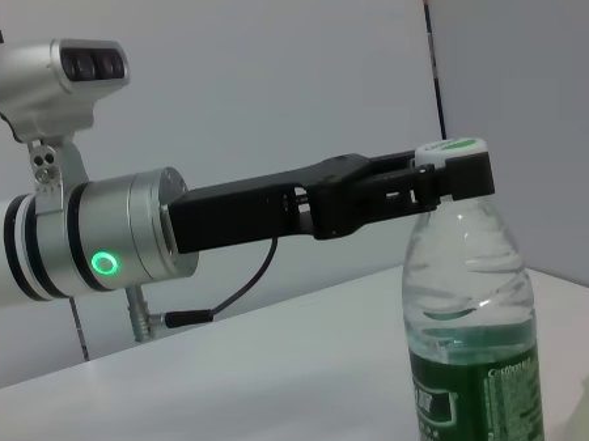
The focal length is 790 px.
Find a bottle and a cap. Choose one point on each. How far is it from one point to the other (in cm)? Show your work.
Bottle: at (467, 293), depth ≈ 37.4 cm
Cap: at (436, 153), depth ≈ 36.8 cm
Gap across the image ≈ 6.7 cm
Depth gap = 37.4 - 36.8 = 0.6 cm
Distance = √(gap across the image² + depth gap²) = √(6.7² + 0.6²) = 6.7 cm
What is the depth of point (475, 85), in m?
0.760
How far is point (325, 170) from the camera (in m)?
0.396
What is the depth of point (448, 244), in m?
0.378
